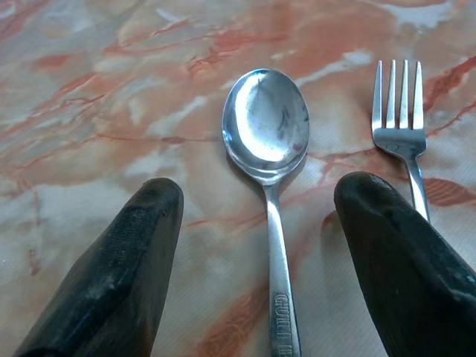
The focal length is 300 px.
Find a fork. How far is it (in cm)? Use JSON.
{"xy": [402, 139], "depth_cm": 14.1}
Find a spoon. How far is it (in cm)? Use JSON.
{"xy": [265, 120], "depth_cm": 13.9}
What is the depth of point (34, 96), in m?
0.195
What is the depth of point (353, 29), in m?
0.202
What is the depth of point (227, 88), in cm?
18.0
